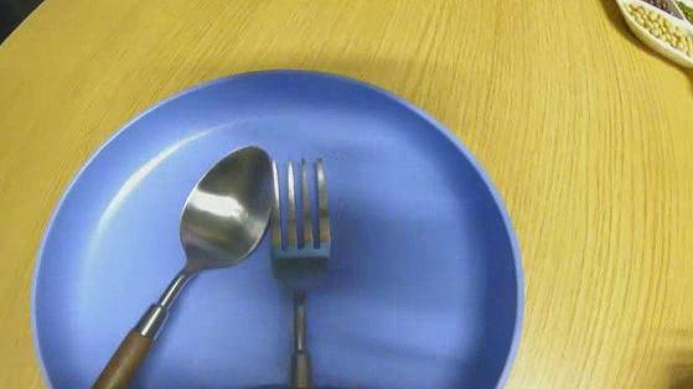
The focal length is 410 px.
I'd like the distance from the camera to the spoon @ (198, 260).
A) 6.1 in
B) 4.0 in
A
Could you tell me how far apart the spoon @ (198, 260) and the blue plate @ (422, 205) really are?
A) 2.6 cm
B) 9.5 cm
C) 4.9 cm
B
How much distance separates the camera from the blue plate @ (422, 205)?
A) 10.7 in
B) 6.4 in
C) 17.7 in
B
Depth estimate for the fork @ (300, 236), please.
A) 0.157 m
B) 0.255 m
A
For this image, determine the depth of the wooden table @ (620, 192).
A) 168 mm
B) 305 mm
A
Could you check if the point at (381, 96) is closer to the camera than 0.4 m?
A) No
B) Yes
B
